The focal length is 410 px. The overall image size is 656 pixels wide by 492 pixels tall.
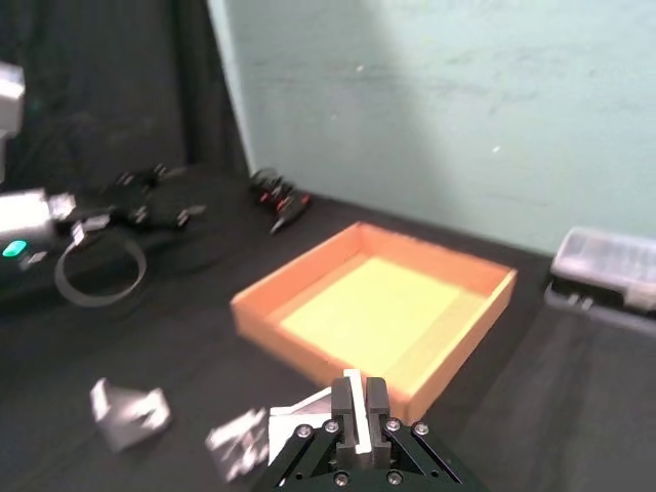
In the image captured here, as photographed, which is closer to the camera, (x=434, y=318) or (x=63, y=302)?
(x=434, y=318)

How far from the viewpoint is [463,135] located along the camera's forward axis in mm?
785

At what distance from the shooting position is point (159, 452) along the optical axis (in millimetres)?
295

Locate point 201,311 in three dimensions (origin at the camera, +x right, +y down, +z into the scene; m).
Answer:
(-0.139, 0.071, 0.446)

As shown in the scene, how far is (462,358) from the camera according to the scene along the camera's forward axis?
1.128ft

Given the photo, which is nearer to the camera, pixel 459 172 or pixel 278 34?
pixel 459 172

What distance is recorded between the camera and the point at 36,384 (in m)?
0.36

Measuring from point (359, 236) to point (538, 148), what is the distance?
1.343 feet

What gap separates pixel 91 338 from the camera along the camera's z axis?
41.5 centimetres

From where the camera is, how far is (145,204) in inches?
17.12

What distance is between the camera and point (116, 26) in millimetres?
849

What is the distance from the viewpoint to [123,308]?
459 millimetres

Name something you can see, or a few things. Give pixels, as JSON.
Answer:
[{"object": "held angle iron", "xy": [305, 420]}, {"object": "box", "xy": [309, 343]}]

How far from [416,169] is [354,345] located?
0.60m

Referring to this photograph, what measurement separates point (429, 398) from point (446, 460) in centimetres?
19.9

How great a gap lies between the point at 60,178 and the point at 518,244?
950 millimetres

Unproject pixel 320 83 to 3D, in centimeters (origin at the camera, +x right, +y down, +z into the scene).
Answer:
(-1.7, -39.5, 97.2)

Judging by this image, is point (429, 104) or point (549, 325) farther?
point (429, 104)
